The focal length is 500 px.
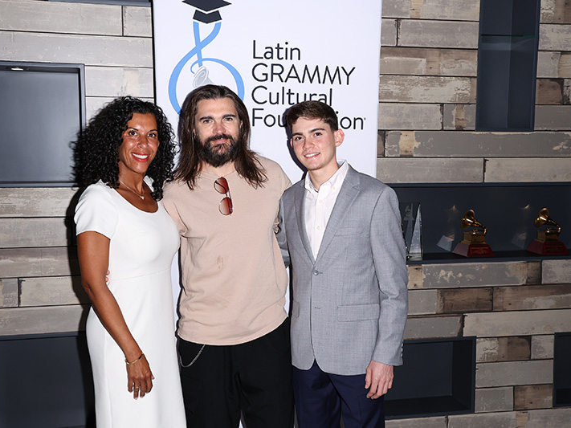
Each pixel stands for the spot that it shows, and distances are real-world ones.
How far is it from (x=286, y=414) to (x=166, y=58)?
1.63m

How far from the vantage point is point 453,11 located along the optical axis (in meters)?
2.68

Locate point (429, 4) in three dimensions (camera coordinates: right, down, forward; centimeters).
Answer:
(76, -111, 265)

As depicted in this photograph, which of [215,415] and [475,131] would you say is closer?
[215,415]

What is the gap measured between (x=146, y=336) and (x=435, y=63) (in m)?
2.02

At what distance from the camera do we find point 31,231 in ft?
7.81

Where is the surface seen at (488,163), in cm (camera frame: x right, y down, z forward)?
(112, -28, 278)

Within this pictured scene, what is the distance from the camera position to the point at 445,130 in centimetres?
274

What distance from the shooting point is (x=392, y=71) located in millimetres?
2661

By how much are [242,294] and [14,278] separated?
1237mm

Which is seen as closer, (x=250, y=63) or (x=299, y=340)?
(x=299, y=340)

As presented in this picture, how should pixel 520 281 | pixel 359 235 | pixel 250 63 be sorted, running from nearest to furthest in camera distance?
1. pixel 359 235
2. pixel 250 63
3. pixel 520 281

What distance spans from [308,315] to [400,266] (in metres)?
0.39

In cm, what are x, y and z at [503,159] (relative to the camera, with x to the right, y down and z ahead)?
(121, -30, 279)

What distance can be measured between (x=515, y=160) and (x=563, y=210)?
0.60 metres

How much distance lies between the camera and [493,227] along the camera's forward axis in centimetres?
307

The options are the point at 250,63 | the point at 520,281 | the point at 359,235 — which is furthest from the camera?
the point at 520,281

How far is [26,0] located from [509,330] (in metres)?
3.02

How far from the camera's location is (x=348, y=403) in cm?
191

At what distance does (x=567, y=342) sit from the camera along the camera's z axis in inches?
126

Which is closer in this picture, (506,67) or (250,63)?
(250,63)

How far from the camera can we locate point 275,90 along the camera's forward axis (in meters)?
2.37

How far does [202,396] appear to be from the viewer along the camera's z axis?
1950mm
